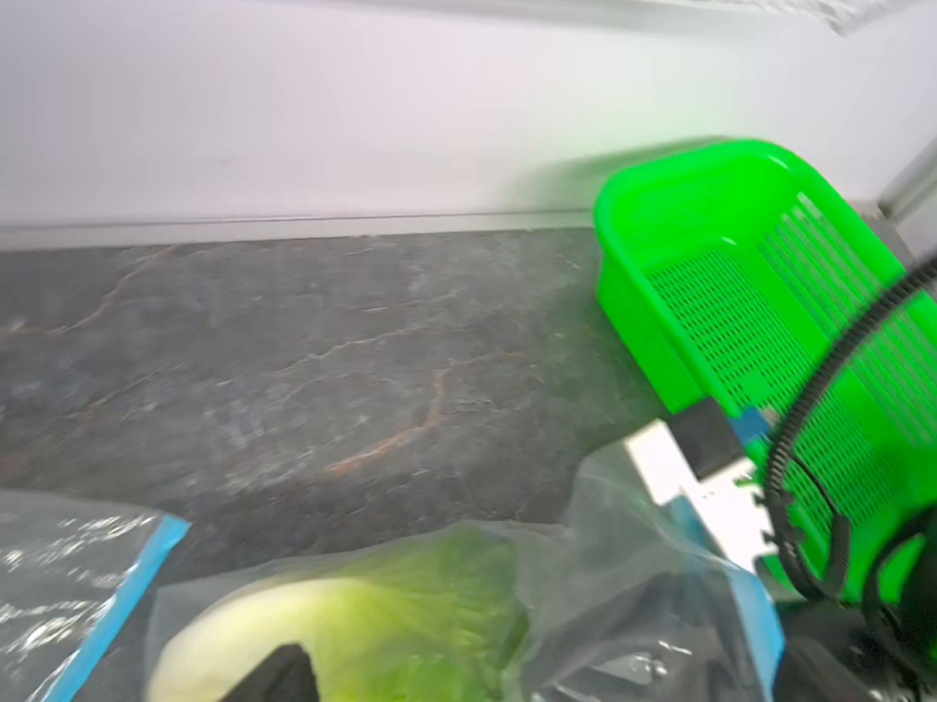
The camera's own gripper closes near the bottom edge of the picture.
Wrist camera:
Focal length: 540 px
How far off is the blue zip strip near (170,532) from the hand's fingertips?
About 27.5 centimetres
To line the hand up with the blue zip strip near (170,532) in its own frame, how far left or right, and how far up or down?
Left by 19.5 centimetres and down by 11.3 centimetres
